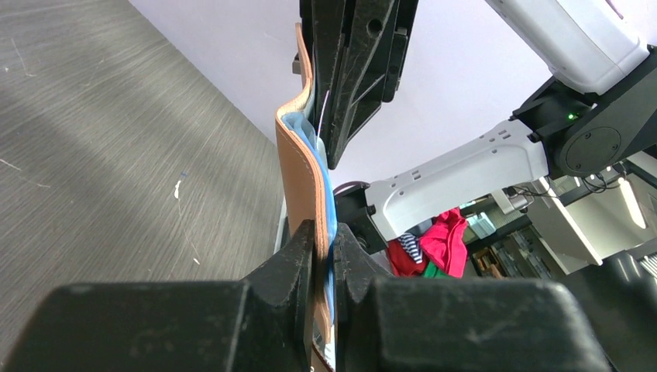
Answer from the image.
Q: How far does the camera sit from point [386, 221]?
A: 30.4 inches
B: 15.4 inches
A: B
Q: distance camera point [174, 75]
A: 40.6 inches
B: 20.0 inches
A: B
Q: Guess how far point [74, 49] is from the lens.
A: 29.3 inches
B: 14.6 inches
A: B
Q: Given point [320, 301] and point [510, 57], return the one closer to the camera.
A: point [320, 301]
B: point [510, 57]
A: A
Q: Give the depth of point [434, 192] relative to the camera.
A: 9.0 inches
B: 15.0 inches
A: B
